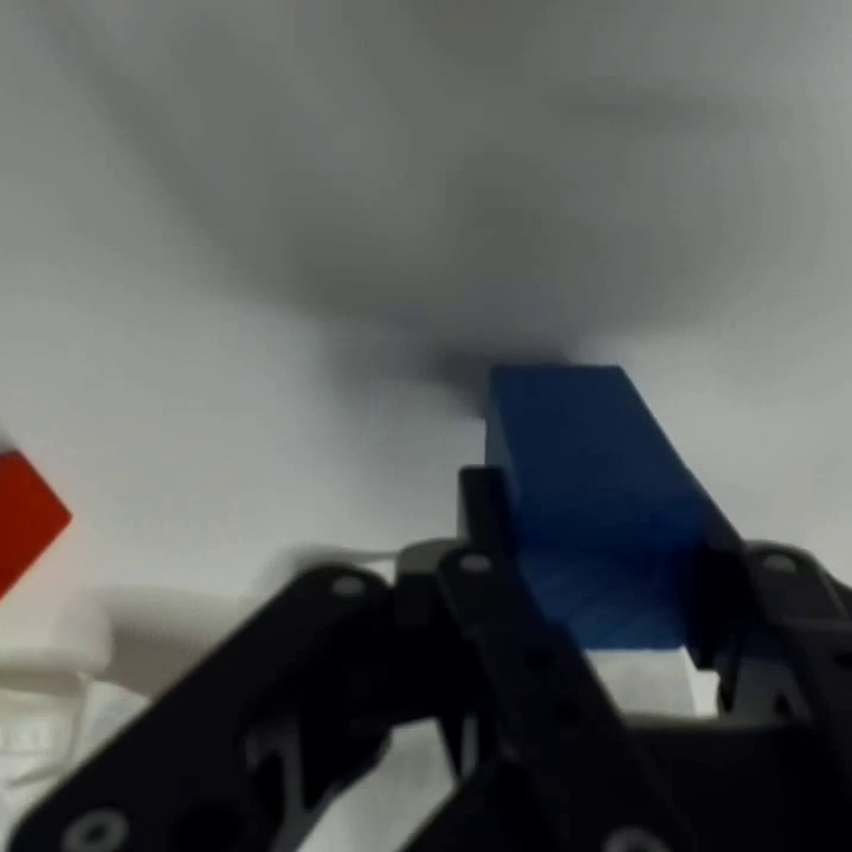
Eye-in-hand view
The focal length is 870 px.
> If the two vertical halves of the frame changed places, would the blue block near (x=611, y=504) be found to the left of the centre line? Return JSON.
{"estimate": "yes"}
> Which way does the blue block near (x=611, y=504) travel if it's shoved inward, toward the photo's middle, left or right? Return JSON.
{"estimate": "left"}
